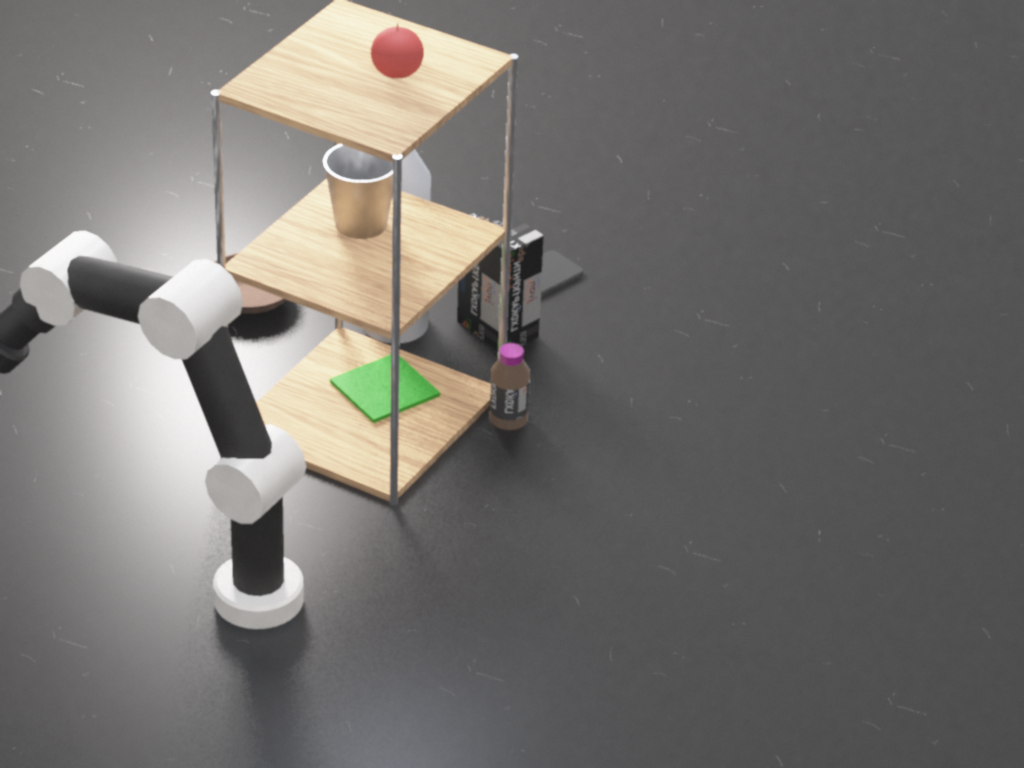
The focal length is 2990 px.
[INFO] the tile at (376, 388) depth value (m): 3.82
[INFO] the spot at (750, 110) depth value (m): 4.42
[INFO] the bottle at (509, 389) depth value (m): 3.75
